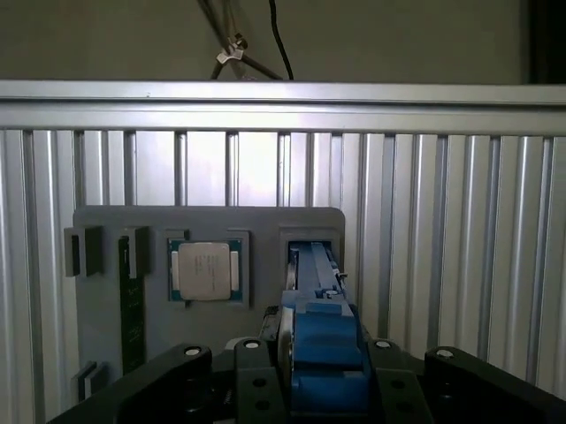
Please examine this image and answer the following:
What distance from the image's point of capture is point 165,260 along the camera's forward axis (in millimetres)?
257

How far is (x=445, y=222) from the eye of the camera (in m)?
0.265

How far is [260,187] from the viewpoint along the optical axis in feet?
0.865

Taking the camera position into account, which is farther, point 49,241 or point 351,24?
point 351,24

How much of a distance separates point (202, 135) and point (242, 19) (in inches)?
34.94

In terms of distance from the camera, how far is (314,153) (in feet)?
0.861

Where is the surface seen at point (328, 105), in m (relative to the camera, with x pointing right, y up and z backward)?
(0.033, 0.082, -0.260)

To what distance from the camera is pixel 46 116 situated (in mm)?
262

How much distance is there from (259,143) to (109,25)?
104.6 centimetres

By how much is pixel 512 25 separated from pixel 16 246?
1.280 metres

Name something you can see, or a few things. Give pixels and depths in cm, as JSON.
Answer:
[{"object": "chip", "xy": [206, 269], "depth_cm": 24.6}]

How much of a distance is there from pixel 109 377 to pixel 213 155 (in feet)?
0.625

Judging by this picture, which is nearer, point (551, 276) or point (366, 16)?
point (551, 276)

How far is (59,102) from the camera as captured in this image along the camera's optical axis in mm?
263

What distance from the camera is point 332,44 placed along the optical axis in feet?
3.283

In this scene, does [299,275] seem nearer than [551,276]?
Yes

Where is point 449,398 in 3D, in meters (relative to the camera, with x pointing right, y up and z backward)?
(0.047, -0.052, -0.097)

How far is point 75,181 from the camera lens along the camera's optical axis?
0.265 meters
